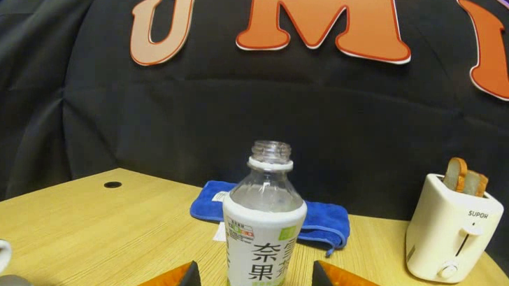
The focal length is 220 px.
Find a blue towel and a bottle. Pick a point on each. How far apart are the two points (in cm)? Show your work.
Blue towel: pixel (324, 228), depth ≈ 35.8 cm
Bottle: pixel (266, 208), depth ≈ 13.2 cm
Gap across the image ≈ 14.5 cm
Depth gap = 35.8 − 13.2 = 22.6 cm
Total distance = √(gap across the image² + depth gap²) = √(14.5² + 22.6²) = 26.9 cm
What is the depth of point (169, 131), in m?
0.530
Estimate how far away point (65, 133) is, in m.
0.550
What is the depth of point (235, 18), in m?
0.374
